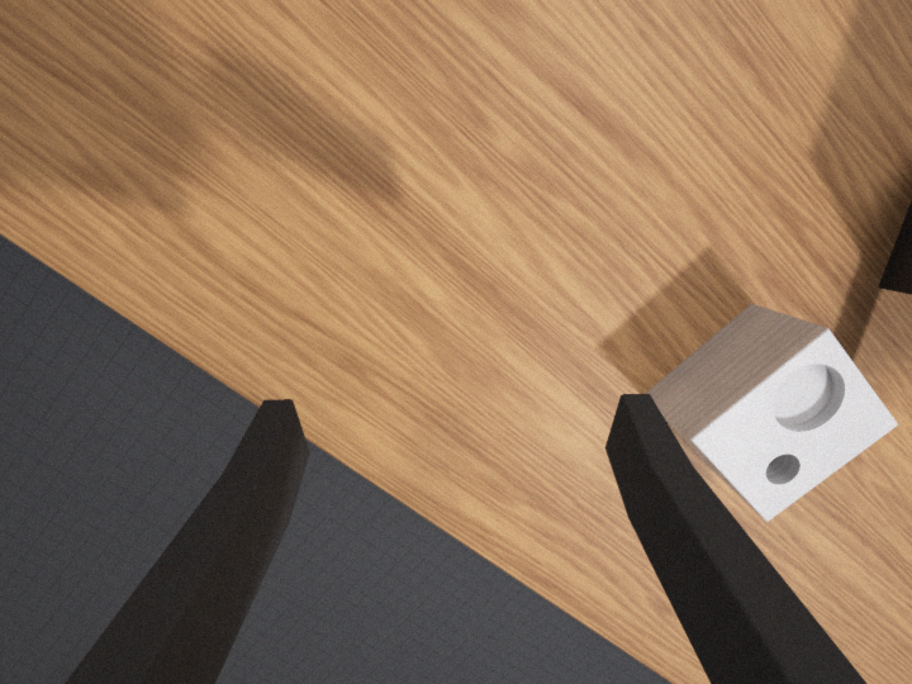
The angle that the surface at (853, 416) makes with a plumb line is 90°.
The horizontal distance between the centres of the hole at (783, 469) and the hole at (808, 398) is 1.4 inches.
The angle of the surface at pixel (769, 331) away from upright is 0°.
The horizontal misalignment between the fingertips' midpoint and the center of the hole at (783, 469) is 6.4 inches.
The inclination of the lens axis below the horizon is 72°.
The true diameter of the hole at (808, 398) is 1.3 inches.
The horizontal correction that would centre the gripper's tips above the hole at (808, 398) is 6.2 inches.
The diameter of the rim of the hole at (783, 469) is 0.6 inches.
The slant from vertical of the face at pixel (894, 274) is 0°.
